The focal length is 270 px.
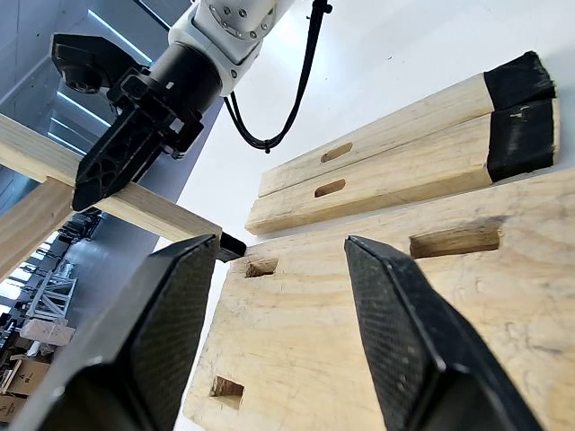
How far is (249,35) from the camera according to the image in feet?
0.70

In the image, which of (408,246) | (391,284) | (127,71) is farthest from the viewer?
(127,71)

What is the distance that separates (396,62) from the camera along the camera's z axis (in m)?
0.28

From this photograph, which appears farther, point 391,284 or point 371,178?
point 371,178

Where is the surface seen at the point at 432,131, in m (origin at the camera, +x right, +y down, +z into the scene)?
(0.098, -0.066, 0.184)

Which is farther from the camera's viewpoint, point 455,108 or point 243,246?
point 243,246

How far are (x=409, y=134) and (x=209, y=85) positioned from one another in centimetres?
16.0

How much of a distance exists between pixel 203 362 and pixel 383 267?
20.0 centimetres

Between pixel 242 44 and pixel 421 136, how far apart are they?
0.15 metres

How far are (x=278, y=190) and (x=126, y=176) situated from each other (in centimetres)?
13.6

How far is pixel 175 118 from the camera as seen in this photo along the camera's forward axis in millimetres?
201

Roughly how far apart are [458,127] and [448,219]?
2.63 inches

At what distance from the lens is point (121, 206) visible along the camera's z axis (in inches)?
8.48

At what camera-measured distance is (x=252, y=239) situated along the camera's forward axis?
30.9 cm

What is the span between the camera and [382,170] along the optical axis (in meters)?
0.20

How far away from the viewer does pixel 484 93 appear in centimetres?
17.1

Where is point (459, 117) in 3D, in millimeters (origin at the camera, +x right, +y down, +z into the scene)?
(112, -73, 177)

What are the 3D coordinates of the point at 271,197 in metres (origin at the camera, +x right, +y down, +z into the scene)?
(-0.016, -0.033, 0.285)

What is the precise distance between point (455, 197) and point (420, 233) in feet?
0.09

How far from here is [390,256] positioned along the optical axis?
6.9 cm

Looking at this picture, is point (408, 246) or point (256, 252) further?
point (256, 252)

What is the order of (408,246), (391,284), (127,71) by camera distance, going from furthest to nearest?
1. (127,71)
2. (408,246)
3. (391,284)

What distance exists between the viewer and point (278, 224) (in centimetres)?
26.6
